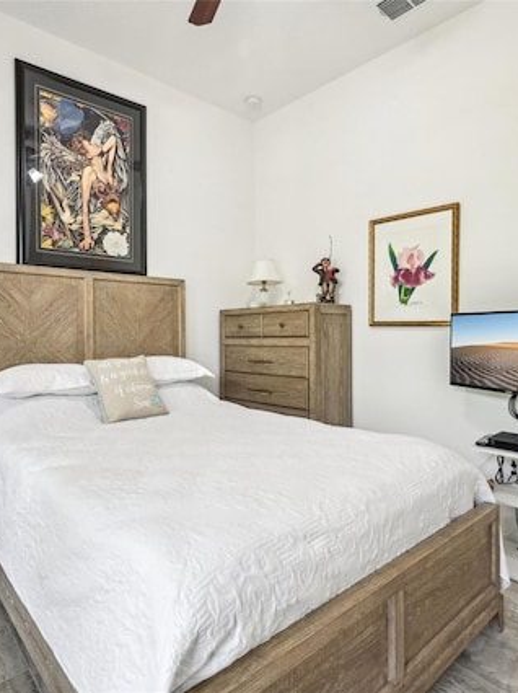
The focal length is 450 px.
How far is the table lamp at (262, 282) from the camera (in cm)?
352.3
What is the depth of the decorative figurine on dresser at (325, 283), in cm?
325.6
